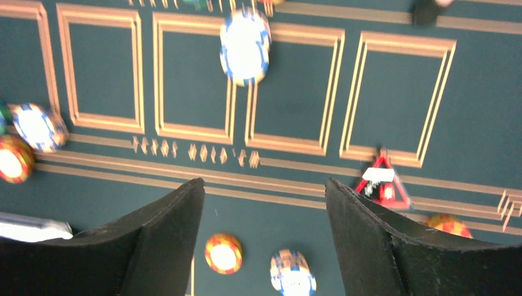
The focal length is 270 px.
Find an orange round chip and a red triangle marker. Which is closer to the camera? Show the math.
Orange round chip: at (223, 250), depth ≈ 28.8 cm
Red triangle marker: at (392, 200), depth ≈ 25.8 cm
Comparison: 25.8 < 28.8
Answer: red triangle marker
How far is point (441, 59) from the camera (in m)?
0.225
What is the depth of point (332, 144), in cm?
25.6
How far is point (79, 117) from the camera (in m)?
0.273
